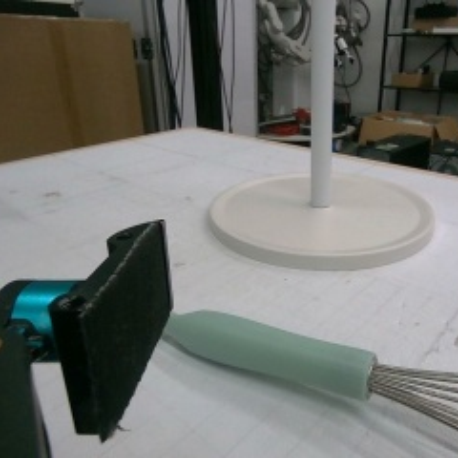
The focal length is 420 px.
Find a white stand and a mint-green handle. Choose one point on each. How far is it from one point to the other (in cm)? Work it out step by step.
White stand: at (355, 228), depth: about 34.1 cm
Mint-green handle: at (224, 338), depth: about 21.3 cm
Offset in the image plane: about 10.8 cm
Depth offset = 34.1 - 21.3 = 12.8 cm
Distance = sqrt(offset in the image plane^2 + depth offset^2) = sqrt(10.8^2 + 12.8^2) = 16.7 cm
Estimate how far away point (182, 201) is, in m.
0.44
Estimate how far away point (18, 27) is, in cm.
170.9
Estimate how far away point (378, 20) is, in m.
3.03
